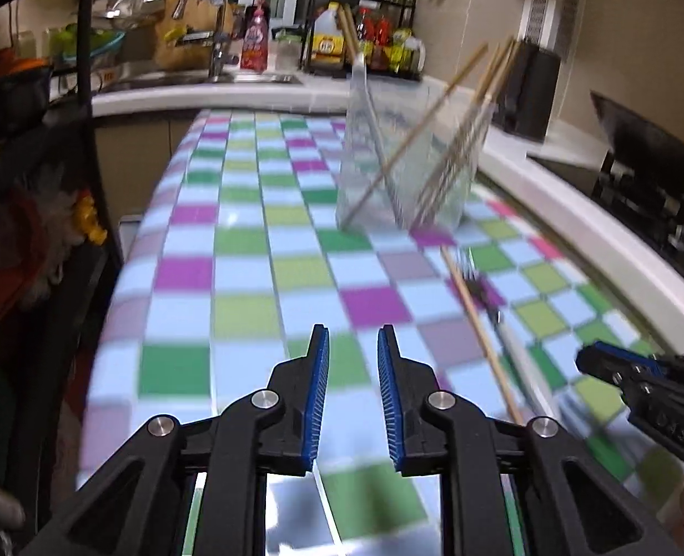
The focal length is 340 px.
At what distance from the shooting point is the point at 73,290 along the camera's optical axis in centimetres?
62.6

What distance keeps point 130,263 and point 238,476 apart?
0.916 ft

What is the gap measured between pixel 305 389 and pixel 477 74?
1.14 m

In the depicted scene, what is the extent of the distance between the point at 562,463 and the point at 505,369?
0.655 feet

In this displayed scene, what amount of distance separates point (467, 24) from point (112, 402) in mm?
1165

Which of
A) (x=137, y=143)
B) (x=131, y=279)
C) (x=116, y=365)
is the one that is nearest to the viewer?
(x=116, y=365)

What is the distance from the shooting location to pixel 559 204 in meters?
0.38

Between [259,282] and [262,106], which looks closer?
[259,282]

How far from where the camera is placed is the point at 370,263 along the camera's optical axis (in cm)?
31.7

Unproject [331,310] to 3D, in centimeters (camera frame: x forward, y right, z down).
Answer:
(26.4, -0.8, 2.5)

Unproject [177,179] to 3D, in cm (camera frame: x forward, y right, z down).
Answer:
(39.1, -21.3, -12.3)

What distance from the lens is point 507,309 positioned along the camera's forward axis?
0.939ft

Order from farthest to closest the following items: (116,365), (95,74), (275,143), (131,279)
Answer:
(95,74)
(275,143)
(131,279)
(116,365)

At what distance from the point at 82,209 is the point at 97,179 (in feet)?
0.30

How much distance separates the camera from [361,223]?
351 millimetres

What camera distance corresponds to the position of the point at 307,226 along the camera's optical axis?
353mm

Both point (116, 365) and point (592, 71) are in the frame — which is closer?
point (116, 365)

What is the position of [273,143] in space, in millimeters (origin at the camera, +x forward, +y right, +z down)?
(536, -117, -224)

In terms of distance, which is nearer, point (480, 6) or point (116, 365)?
point (116, 365)

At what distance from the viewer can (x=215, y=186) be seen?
0.39 m

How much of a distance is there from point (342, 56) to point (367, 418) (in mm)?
1206

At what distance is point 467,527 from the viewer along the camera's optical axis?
0.135 ft

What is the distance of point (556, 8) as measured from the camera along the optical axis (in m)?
0.64
